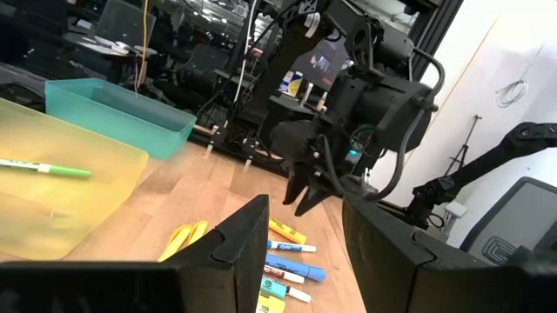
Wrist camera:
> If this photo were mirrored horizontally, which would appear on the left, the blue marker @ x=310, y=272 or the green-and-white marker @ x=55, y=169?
the blue marker
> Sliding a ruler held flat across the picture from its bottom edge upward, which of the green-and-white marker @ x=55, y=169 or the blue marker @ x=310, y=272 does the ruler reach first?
the blue marker
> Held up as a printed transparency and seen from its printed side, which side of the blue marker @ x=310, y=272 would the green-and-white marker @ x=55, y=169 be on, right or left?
left
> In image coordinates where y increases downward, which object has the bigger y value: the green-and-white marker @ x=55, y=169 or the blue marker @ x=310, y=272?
the blue marker
